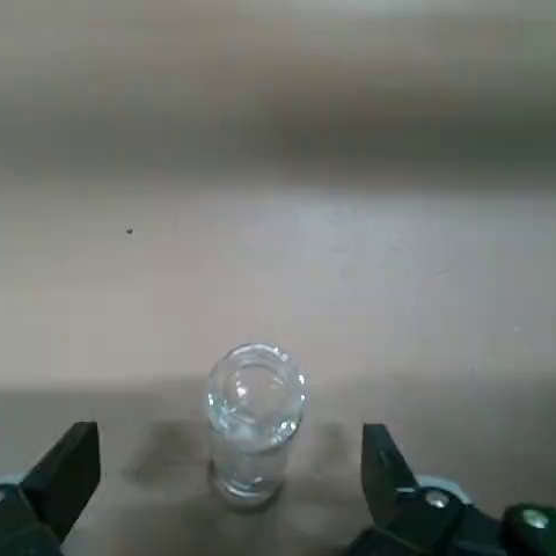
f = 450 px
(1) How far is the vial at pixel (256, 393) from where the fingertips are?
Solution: 0.024 metres
